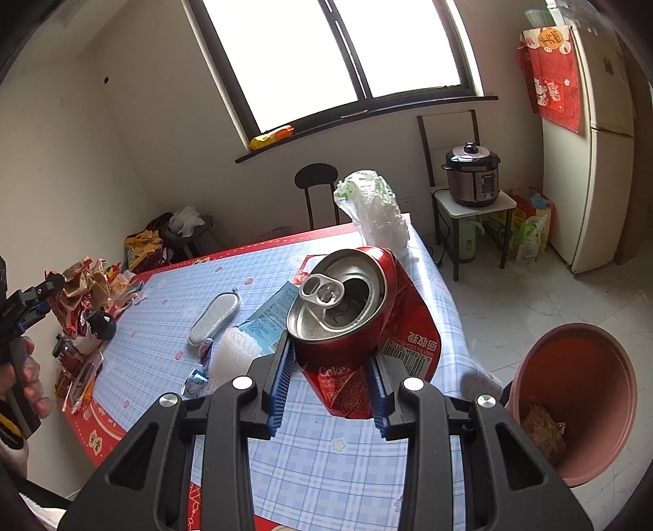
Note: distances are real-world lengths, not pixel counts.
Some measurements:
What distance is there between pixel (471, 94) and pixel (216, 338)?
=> ~172.4 cm
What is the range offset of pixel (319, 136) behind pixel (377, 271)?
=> ~110.5 cm
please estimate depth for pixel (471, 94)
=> ~102.6 cm
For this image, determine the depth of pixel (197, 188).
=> ~142.1 cm
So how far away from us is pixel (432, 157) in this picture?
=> ~122.9 cm
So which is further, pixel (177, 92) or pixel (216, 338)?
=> pixel (177, 92)
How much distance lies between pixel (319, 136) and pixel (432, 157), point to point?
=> ~64.6 cm
